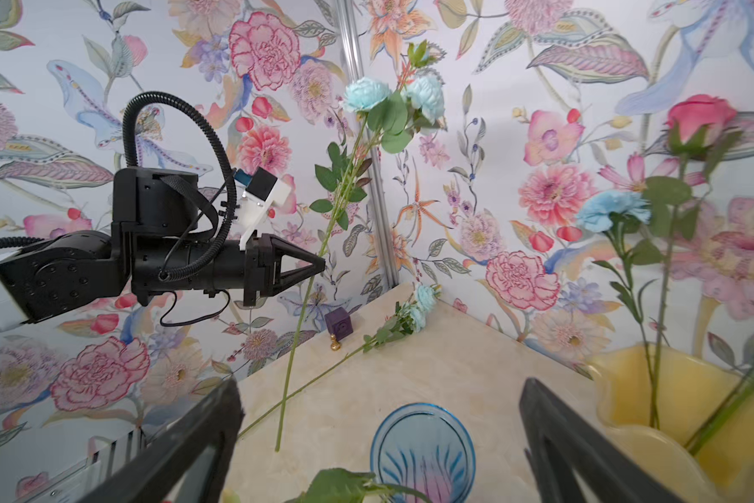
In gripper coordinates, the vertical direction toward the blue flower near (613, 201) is down.
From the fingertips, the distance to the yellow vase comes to 40.3 cm.
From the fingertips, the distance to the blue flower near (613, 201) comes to 38.3 cm.
